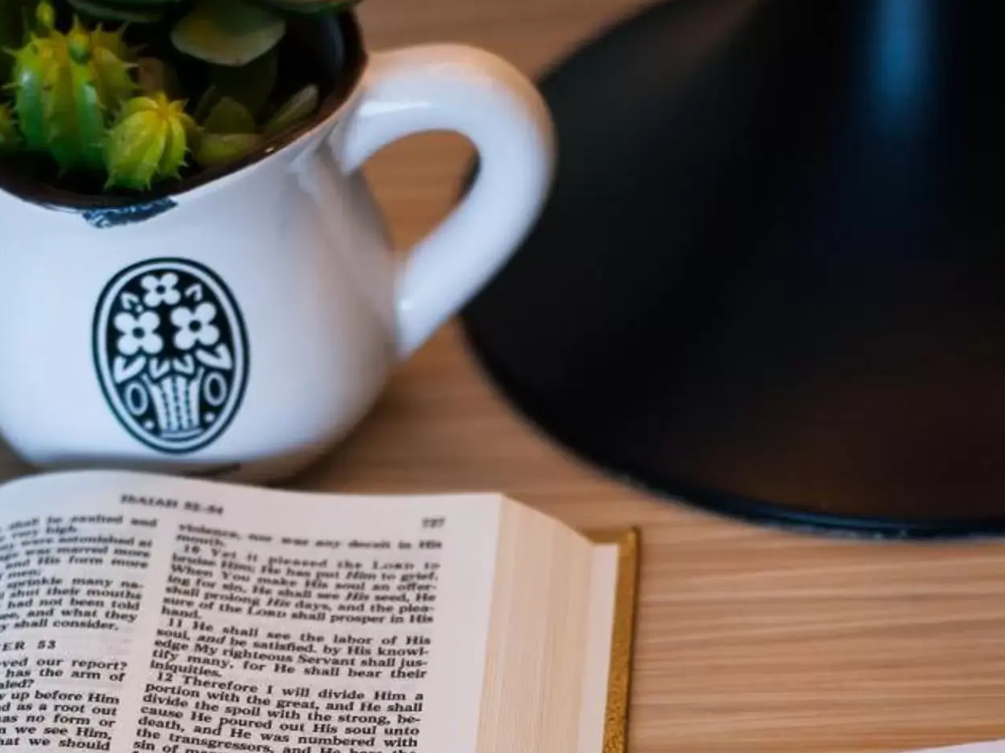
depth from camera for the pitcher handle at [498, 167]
Approximately 71.7 centimetres.
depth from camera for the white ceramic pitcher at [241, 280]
Approximately 69.7 centimetres.
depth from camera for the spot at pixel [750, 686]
Approximately 70.0 centimetres.
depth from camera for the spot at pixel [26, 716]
Approximately 67.8 centimetres.
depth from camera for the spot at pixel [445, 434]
Approximately 76.2 centimetres.
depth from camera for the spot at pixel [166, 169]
Approximately 67.6 centimetres.
